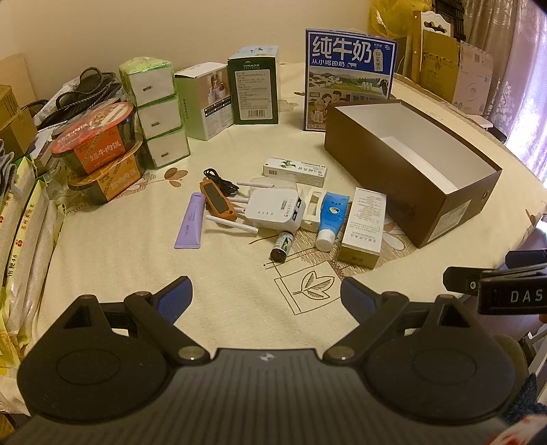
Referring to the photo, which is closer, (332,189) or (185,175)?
(332,189)

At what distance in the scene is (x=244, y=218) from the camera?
17.45 inches

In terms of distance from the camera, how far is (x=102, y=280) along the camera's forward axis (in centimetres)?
36.0

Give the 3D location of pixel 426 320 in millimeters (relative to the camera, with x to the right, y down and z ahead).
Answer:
(55, 35, 70)

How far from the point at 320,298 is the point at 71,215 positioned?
57.4cm

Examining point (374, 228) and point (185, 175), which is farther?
point (185, 175)

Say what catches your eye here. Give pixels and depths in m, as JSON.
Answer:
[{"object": "dark green box", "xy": [254, 89], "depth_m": 0.636}, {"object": "white router", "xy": [273, 211], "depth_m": 0.382}, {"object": "lilac tube", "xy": [189, 220], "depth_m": 0.427}]

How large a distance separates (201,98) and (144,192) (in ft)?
0.884

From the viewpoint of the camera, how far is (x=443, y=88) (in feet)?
3.092

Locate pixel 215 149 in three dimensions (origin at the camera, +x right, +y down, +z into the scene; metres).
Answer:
(-0.128, -0.170, 0.621)

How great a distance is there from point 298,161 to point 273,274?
298 millimetres

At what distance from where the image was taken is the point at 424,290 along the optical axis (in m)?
0.322

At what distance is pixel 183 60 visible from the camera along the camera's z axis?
1.048 meters

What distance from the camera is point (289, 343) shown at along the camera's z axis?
0.288 m

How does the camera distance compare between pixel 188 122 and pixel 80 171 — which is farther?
pixel 188 122

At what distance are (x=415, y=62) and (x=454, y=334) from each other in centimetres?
152.1

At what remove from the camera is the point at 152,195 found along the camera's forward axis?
50.7cm

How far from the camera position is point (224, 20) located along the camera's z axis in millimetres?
968
